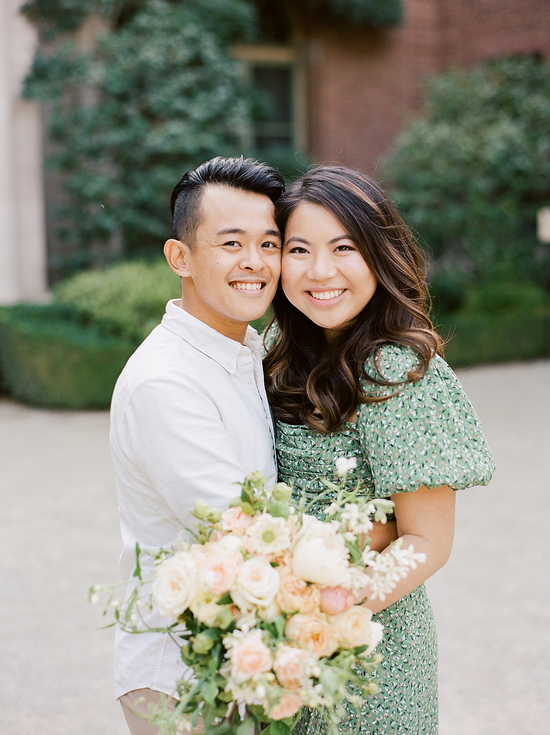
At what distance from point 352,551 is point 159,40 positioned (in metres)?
11.3

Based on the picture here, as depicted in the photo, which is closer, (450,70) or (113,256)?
(113,256)

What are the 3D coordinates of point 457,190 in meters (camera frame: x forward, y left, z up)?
(12.41, -3.06, 2.97)

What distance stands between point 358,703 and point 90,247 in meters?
11.6

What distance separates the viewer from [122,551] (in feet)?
5.79

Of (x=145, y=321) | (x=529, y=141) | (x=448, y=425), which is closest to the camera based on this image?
(x=448, y=425)

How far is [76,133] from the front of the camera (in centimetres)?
1136

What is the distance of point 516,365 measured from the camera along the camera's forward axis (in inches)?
468

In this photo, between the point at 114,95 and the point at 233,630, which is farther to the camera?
the point at 114,95

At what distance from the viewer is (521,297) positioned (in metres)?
12.4

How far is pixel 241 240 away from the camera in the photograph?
1848mm

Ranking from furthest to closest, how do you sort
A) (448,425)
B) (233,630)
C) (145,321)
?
(145,321)
(448,425)
(233,630)

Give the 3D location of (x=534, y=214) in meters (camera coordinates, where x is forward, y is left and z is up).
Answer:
(13.46, -4.72, 2.79)

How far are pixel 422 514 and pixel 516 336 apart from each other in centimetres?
1104

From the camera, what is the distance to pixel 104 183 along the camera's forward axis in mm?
11180

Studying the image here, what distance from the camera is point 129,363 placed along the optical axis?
169 cm

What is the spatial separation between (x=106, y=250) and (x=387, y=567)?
448 inches

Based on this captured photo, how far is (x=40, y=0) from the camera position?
10.8 metres

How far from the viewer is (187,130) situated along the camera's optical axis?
1127cm

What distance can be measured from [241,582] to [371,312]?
942mm

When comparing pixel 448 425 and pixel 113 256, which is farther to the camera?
pixel 113 256

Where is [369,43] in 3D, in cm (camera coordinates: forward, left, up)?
(1445, -185, 633)

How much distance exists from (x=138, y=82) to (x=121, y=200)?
1.83 m
